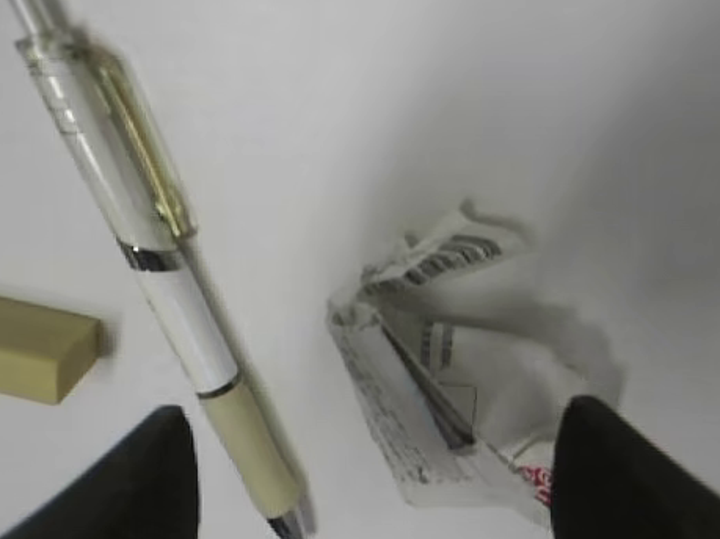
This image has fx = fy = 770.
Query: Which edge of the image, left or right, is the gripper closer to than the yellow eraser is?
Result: right
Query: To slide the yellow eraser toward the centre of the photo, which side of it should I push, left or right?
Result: left
